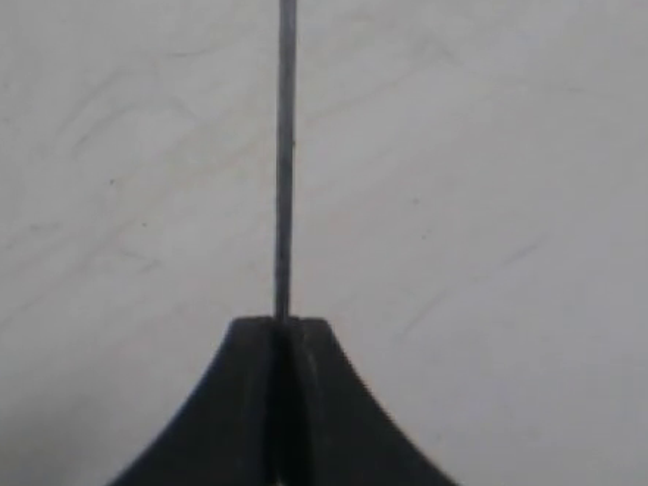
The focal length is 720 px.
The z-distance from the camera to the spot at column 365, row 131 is 6 in.
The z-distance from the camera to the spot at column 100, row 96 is 6 in.
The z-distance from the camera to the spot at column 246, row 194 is 6 in.
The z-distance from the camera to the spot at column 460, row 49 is 6 in.
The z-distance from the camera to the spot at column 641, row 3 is 6 in.
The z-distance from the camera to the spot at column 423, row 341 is 7 in.
